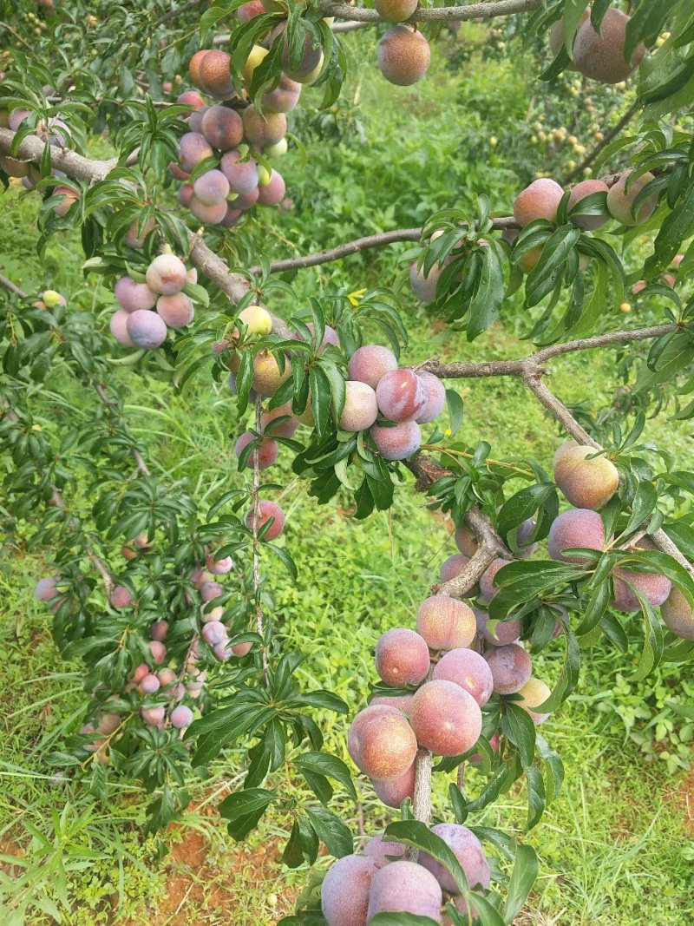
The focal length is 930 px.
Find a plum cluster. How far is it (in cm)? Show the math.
Location: (401, 881)
Edges: (321, 899), (486, 860)
Span in the image = sqrt((486 - 321)^2 + (899 - 860)^2) = 170 px
Physical span: about 9.5 cm
Distance from the camera = focal length * physical span / span in the image = 930 * 9.5 / 170 = 52.0 cm
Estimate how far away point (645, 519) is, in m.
0.64
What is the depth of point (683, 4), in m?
0.54
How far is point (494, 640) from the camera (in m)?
0.68
